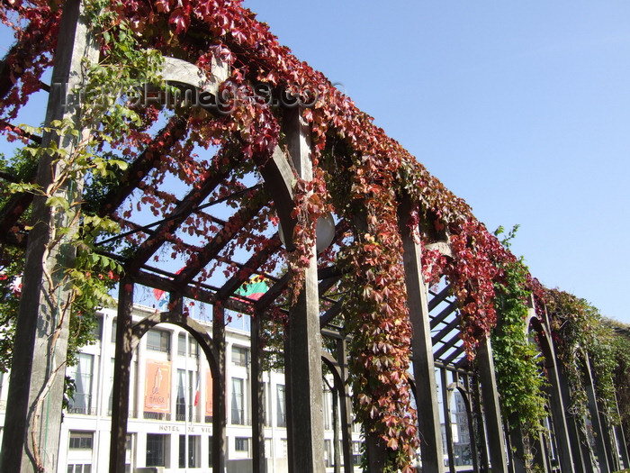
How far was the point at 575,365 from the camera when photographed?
11.9 meters

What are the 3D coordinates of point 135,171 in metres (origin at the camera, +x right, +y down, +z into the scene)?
(-1.88, -0.68, 5.64)

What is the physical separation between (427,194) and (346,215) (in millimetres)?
1468

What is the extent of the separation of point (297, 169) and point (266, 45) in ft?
3.02

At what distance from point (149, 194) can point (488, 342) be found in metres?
4.65

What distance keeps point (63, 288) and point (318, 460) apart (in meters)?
1.89

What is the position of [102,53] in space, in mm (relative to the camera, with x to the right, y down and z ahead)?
(-1197, -1027, 3025)

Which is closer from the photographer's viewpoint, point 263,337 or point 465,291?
point 465,291

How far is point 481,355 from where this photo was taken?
7090 millimetres

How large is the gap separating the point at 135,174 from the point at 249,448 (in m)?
30.7

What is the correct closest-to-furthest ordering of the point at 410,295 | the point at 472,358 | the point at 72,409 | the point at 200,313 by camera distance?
the point at 410,295
the point at 472,358
the point at 200,313
the point at 72,409

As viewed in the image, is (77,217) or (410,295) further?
(410,295)

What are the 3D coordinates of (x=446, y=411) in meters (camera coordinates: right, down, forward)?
(3.29, 4.35, 13.41)

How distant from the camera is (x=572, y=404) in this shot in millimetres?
11930

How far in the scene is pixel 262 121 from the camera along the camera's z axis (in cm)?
379

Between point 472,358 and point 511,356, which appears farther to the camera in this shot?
point 511,356

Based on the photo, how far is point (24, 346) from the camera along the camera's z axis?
235 cm

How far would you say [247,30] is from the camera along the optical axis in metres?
3.72

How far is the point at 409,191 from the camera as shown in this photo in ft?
18.5

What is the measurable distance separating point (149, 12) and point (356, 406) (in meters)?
3.17

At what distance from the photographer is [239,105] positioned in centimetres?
367

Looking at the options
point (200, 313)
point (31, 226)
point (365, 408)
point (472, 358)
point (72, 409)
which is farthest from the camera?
point (72, 409)

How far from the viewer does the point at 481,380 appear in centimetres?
701
